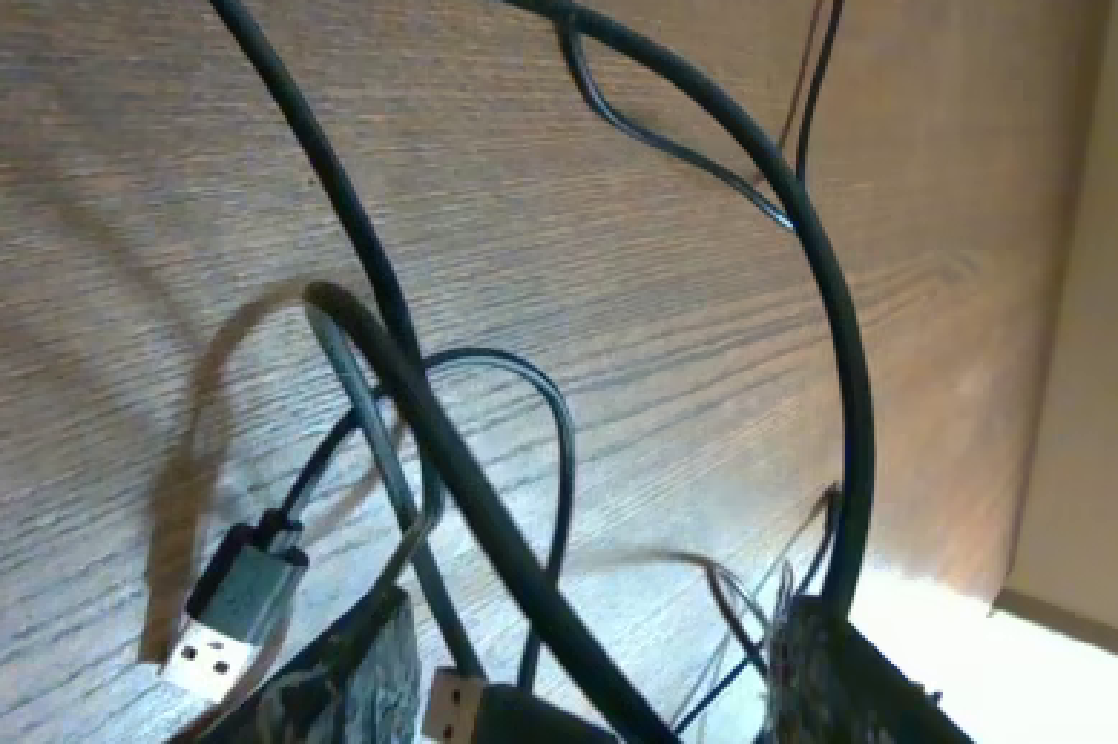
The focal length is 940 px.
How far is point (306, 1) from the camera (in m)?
0.166
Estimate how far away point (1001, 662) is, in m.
0.965
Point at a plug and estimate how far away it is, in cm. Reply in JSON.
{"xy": [242, 596], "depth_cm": 16.4}
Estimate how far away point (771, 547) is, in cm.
39.7
